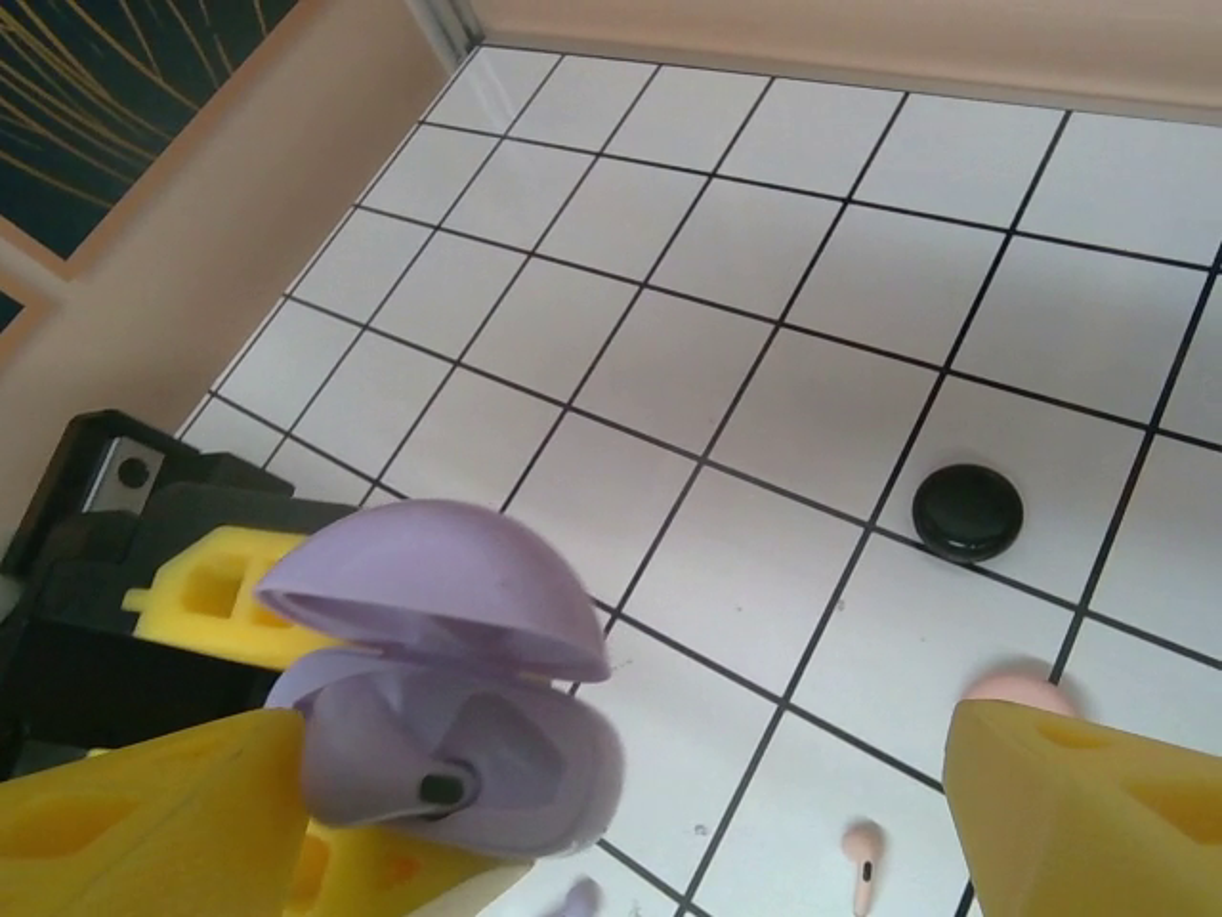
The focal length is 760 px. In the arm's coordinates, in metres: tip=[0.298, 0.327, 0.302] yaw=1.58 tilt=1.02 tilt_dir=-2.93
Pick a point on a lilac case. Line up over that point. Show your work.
Lilac case: pixel (461, 612)
Spot straight below the gripper: (627, 745)
Error right in the picture: about -0.014 m
Error up in the picture: about 0.011 m
Picture right, in the arm's axes = (cos(yaw), sin(yaw)) = (cos(1.58), sin(1.58)) = (-0.009, 1.000)
Picture up, in the arm's axes = (-sin(yaw), cos(yaw)) = (-1.000, -0.009)
Move = error right * picture right + error up * picture up = -0.014 * (-0.009, 1.000) + 0.011 * (-1.000, -0.009) = (-0.011, -0.014) m
Goal = tip + move = (0.298, 0.327) + (-0.011, -0.014) = (0.287, 0.313) m
Length of the move = sqrt((-0.011)^2 + (-0.014)^2) = 0.018 m
Lined up before moving (within 0.02 m)? 0.018 < 0.02, so yes
